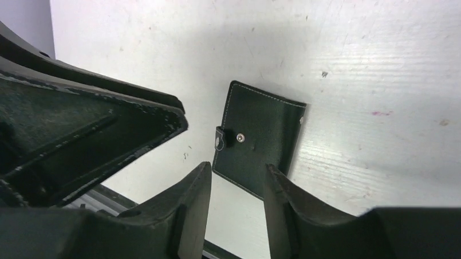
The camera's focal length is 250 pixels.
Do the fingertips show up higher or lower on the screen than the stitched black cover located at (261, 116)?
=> lower
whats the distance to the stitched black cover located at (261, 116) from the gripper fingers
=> 9.6 cm
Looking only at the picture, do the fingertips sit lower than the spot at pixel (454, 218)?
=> no
